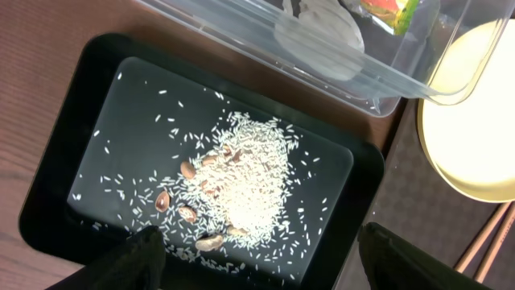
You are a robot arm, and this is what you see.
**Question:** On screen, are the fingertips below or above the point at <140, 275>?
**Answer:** above

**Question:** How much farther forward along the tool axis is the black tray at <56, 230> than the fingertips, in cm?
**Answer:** 10.5 cm

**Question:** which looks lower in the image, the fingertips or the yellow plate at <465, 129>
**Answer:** the fingertips

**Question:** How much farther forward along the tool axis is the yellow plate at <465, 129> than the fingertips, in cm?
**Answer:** 19.1 cm

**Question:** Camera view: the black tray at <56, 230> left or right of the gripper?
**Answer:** left

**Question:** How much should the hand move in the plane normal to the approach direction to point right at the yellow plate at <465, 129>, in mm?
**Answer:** right by 225 mm; down by 36 mm

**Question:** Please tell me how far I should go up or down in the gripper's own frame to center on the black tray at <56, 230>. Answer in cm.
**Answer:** down by 10.0 cm

